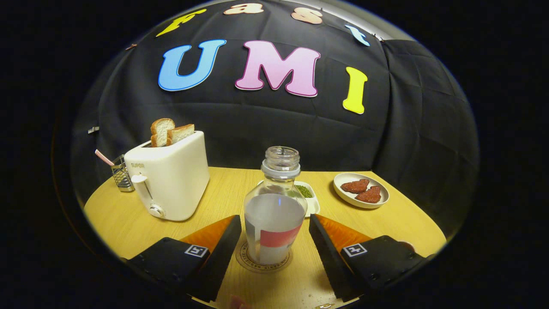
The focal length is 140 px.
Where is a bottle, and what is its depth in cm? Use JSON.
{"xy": [275, 202], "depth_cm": 11.2}
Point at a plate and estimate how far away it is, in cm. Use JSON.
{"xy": [345, 177], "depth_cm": 50.8}
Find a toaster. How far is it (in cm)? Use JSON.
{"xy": [168, 172], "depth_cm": 20.6}
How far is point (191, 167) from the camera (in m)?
0.298
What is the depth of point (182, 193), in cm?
24.6
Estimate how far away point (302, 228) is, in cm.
26.9
